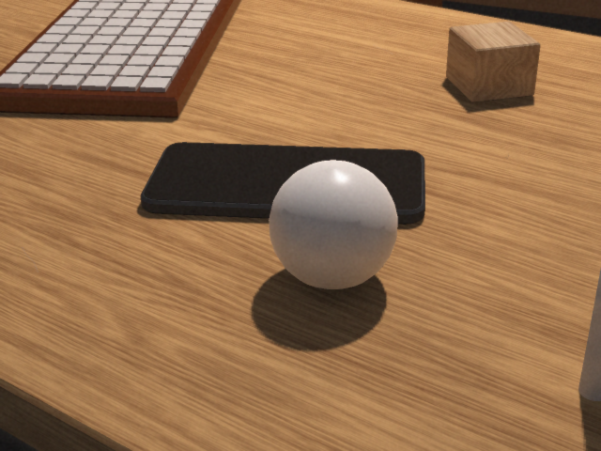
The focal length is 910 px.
Q1. Work out whether the phone @ (262, 174) or the block @ (492, 61) is the more distant one.
Options: the block | the phone
A1. the block

Q2. Please report the distance between the lens and the ball @ (333, 225).
Options: 5.0 inches | 8.6 inches | 14.8 inches
A2. 14.8 inches

Q3. Going by depth from the camera, is the surface at (110, 18) the nearer one relative to the surface at (175, 157)?
Options: Yes | No
A3. No

